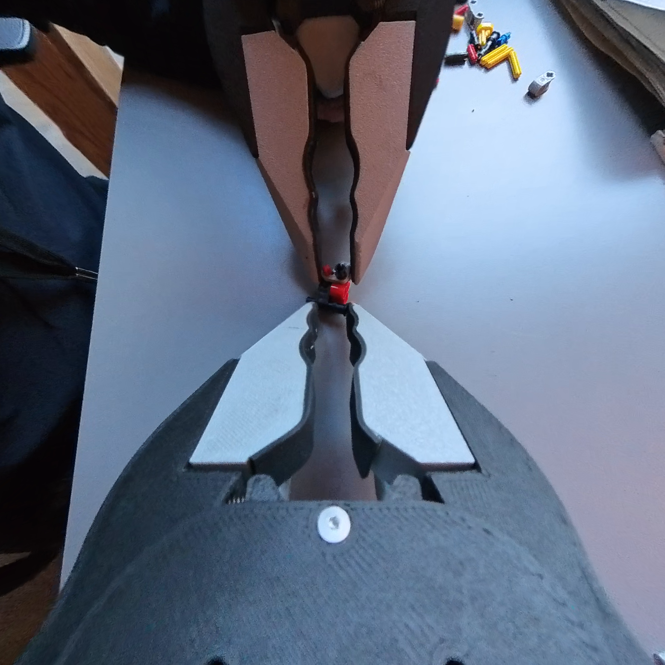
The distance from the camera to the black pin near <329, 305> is 15.3 cm.
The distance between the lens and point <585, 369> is 14.3 cm.
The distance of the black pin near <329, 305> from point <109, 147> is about 107.7 cm.
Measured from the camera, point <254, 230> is 18.3 cm away.
